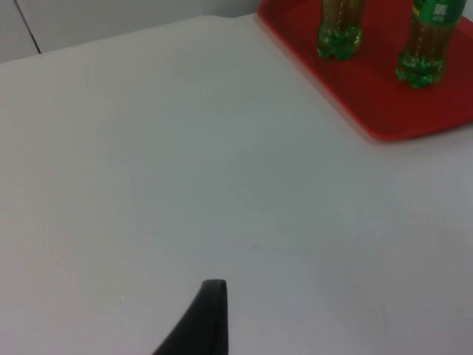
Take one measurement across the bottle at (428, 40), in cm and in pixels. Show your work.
Physical span ≈ 4.7 cm
Opposite edges: (408, 35), (447, 45)
Span in the image = sqrt((447 - 408)^2 + (45 - 35)^2) = 40 px
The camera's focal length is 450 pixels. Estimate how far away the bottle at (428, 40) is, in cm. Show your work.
Distance from the camera = focal length * physical span / span in the image = 450 * 4.7 / 40 = 52.9 cm
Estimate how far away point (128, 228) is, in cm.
48.1
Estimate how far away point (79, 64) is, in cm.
67.6
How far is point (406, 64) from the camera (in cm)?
58.2
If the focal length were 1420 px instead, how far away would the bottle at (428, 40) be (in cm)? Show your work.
Distance from the camera = focal length * physical span / span in the image = 1420 * 4.7 / 40 = 166.8 cm
